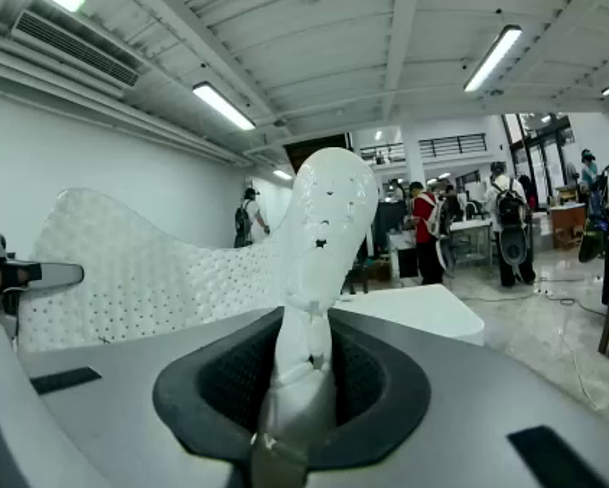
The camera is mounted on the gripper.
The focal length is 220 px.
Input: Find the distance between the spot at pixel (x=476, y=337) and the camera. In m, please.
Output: 0.87m.
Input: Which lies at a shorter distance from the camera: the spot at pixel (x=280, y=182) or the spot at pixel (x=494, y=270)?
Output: The spot at pixel (x=494, y=270).
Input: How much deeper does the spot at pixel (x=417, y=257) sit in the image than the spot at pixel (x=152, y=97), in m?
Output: 0.86m.
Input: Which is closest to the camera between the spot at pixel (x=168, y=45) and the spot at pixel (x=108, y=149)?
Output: The spot at pixel (x=168, y=45).
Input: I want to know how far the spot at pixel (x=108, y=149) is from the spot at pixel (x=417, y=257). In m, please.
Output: 4.12m.
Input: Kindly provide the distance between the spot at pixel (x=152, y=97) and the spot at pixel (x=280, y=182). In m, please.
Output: 3.84m.
